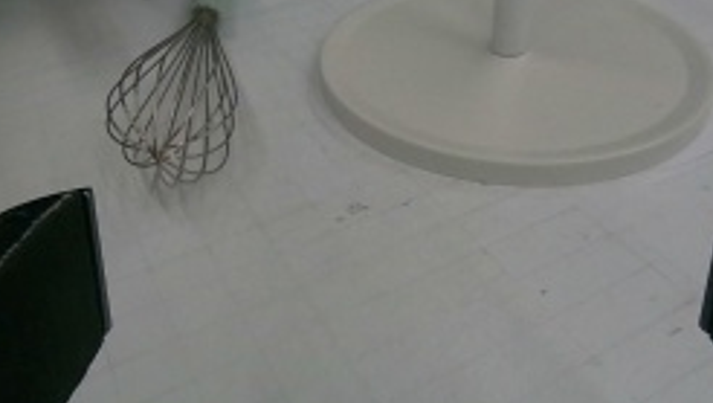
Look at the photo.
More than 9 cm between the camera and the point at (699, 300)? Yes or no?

yes

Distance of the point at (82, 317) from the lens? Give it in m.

roughly 0.087 m

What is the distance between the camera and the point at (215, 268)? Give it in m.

roughly 0.246 m

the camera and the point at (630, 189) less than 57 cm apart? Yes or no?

yes

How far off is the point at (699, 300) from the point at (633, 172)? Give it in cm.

roughly 7.1 cm

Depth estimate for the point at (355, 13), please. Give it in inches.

roughly 15.5 in

